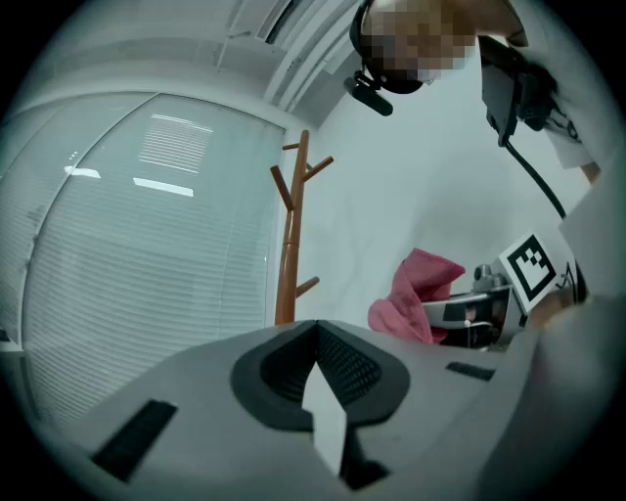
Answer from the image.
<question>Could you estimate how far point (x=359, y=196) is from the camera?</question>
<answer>545 millimeters</answer>
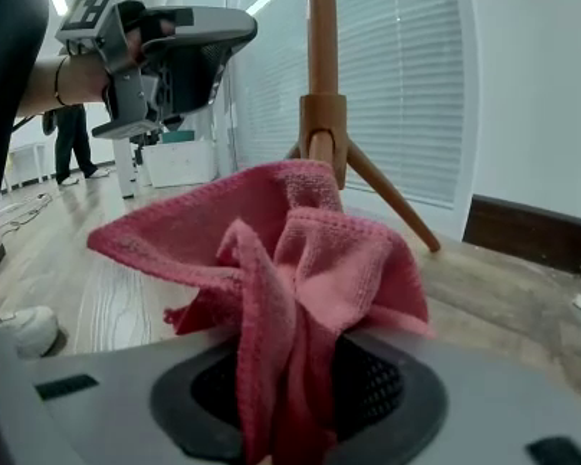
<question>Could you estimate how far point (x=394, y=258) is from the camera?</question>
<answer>94 millimeters</answer>
